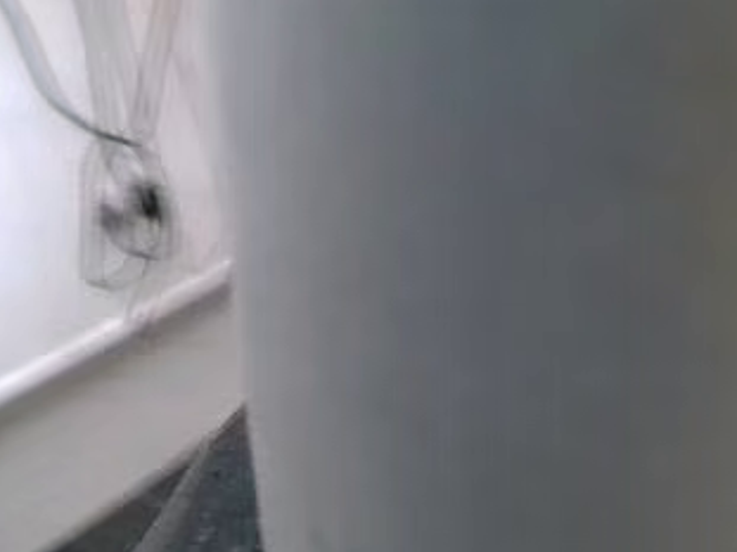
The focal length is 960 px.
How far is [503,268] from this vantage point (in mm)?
46

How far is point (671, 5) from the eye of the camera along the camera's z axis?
41 millimetres

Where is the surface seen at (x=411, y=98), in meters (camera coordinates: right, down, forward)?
(0.002, -0.008, 0.044)

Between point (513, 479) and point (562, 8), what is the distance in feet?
0.080

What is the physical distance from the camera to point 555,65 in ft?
0.138

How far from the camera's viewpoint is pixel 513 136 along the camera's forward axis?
0.043m

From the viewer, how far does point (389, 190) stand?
0.151 feet

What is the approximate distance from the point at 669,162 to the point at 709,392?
0.012 metres

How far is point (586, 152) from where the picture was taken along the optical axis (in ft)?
0.142

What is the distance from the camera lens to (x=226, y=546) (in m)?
0.063

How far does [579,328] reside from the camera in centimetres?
4.7

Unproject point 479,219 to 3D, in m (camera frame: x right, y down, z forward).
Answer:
(0.005, -0.003, 0.045)

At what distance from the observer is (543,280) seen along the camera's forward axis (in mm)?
46

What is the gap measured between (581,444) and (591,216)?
0.012 meters

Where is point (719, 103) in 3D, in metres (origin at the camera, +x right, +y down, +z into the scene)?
(0.016, -0.008, 0.042)
